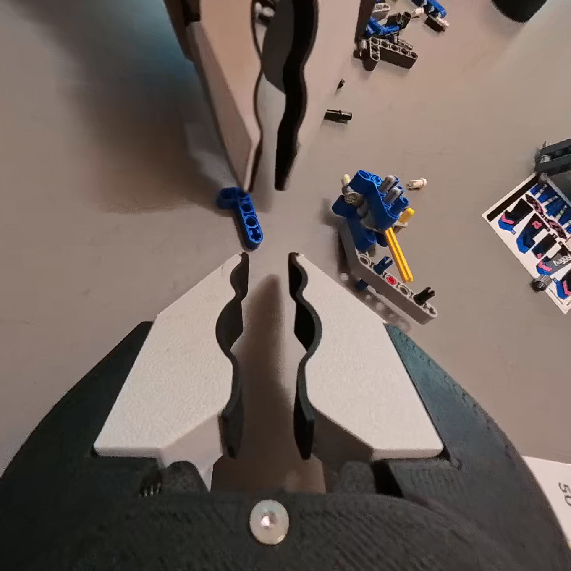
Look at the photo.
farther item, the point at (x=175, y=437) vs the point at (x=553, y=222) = the point at (x=553, y=222)
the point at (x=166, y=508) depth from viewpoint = 5.0 centimetres
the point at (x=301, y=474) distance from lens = 14.0 centimetres
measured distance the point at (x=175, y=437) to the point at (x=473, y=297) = 19.0 centimetres
